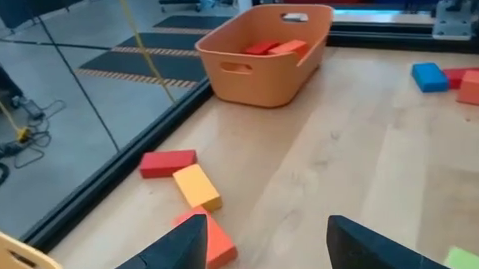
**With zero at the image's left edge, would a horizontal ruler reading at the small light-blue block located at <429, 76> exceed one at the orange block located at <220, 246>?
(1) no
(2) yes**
2

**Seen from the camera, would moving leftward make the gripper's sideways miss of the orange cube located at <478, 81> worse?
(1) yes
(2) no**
1

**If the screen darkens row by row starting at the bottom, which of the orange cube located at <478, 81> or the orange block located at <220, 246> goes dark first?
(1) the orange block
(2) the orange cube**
1

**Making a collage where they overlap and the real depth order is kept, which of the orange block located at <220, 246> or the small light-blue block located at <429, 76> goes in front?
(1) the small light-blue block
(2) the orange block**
2

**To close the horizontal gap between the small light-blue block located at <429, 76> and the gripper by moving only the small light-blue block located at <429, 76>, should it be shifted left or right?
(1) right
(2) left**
2

